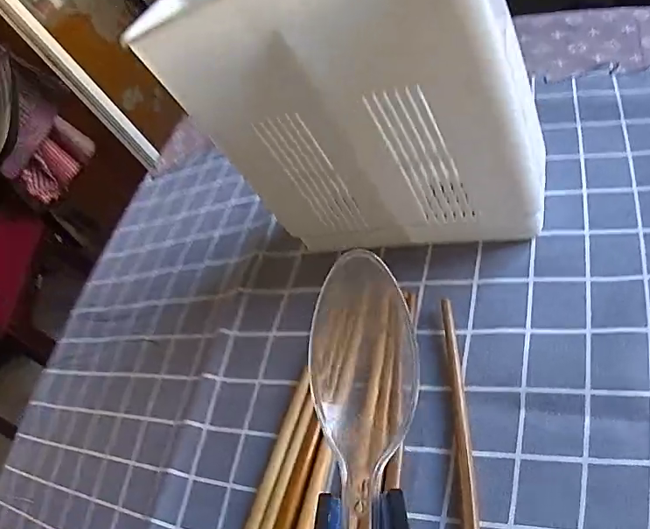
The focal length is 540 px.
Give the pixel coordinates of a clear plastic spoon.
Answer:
[362,365]

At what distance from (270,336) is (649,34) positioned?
1.055ft

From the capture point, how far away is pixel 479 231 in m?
0.23

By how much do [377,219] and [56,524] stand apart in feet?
0.85

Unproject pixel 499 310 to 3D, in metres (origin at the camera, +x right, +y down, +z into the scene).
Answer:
(0.075, 0.018, 0.224)

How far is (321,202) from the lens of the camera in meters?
0.25

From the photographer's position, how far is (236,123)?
21.8 centimetres

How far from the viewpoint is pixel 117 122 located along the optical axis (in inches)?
46.63

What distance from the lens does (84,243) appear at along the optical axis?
1.57m

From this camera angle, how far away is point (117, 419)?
30.1cm

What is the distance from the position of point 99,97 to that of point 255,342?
3.516ft

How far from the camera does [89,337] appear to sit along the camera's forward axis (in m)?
0.37

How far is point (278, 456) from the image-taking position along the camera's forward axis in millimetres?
221

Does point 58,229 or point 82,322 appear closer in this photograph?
point 82,322

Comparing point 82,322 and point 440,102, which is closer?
point 440,102

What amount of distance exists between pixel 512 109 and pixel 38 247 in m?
1.48

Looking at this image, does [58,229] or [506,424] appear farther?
[58,229]

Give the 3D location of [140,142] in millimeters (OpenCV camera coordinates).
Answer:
(-441, -310, 1237)

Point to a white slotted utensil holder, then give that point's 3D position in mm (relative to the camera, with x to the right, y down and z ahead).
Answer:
(380,111), at (20, -57, 193)
